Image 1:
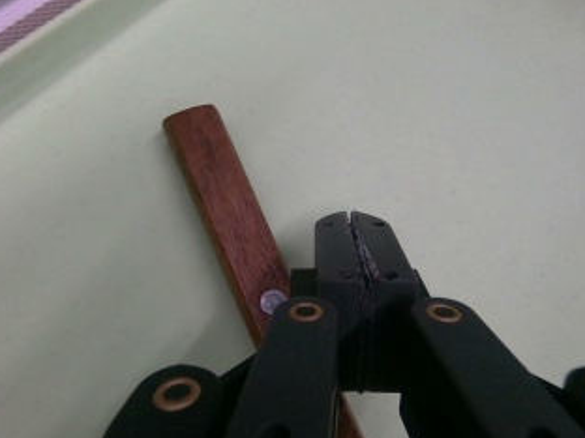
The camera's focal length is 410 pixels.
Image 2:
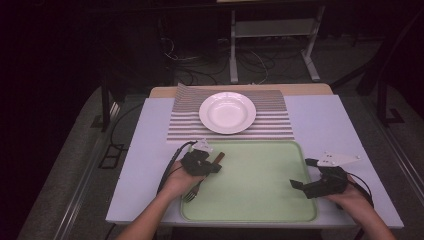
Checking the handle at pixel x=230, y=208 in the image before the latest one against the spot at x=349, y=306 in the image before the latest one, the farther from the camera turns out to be the handle at pixel x=230, y=208 in the image before the latest one.
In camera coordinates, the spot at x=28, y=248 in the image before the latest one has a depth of 10.6 cm.
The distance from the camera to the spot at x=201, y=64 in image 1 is 13.8 cm.
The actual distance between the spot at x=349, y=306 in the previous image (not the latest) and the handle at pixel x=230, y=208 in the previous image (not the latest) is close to 4.9 cm.
